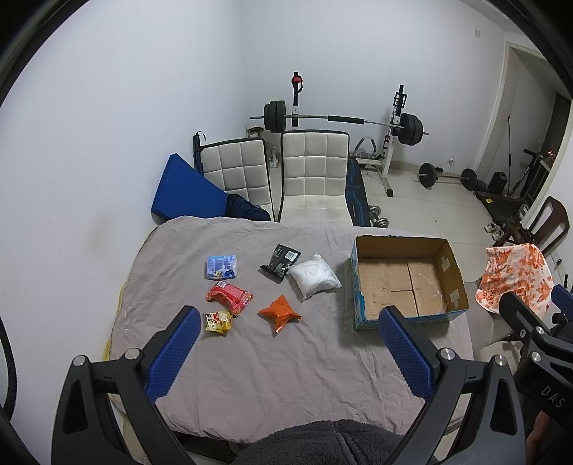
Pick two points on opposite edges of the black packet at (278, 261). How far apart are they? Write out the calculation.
True size: about 12.3 cm
Edges: (268, 277), (289, 247)
Size in the image = sqrt((289 - 268)^2 + (277 - 247)^2) = 37 px
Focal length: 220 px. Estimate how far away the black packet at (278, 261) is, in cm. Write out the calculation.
Distance = focal length * true size / size in the image = 220 * 12.3 / 37 = 73.1 cm
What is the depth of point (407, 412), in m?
0.380
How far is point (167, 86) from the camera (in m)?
0.685
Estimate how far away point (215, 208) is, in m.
1.117
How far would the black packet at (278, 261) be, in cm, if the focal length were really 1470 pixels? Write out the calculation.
Distance = focal length * true size / size in the image = 1470 * 12.3 / 37 = 488.7 cm
